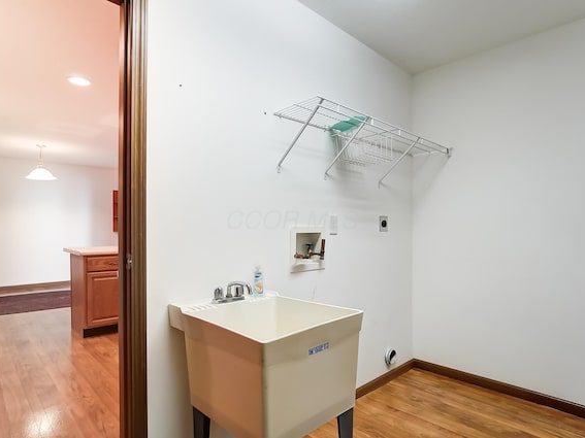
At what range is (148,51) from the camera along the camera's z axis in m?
1.31

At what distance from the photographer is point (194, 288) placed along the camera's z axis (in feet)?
4.69

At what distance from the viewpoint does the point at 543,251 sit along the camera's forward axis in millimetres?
2193

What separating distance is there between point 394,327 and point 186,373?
1701mm

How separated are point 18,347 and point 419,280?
3.71 m

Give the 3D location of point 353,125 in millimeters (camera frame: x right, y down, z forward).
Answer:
(353, -543, 1963)

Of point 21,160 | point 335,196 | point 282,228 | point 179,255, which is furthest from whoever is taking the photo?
point 21,160

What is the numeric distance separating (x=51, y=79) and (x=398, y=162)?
9.60 ft

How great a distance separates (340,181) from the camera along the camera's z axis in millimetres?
2162

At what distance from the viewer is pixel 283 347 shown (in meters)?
1.01

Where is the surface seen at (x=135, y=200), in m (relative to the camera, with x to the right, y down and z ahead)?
(-0.59, -0.07, 1.27)

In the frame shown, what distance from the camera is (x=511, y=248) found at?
7.61ft

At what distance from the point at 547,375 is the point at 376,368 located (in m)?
1.06

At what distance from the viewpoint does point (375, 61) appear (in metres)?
2.45

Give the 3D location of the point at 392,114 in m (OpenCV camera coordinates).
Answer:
(0.77, -0.80, 2.61)

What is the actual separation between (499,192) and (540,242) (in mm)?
411

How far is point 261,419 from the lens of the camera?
0.99 m

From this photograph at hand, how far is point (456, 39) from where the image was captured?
2273 mm

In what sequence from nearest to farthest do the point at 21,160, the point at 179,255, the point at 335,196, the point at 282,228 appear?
the point at 179,255 < the point at 282,228 < the point at 335,196 < the point at 21,160

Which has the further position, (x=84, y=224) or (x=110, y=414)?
(x=84, y=224)

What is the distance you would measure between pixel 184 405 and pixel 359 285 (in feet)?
4.28

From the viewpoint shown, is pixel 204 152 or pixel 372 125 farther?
pixel 372 125

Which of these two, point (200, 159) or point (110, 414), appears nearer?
point (200, 159)
